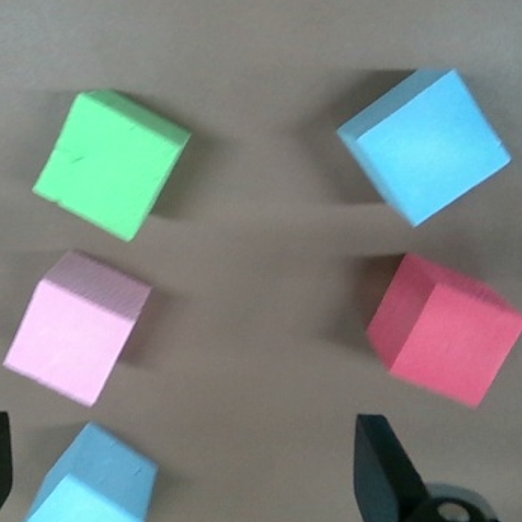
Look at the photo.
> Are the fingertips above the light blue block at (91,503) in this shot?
Yes.
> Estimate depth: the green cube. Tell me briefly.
312 millimeters or so.
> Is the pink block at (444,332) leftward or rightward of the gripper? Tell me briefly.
The pink block at (444,332)? right.
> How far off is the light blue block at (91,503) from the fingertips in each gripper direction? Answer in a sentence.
The fingertips need to go 72 millimeters left, 134 millimeters down and 199 millimeters forward.
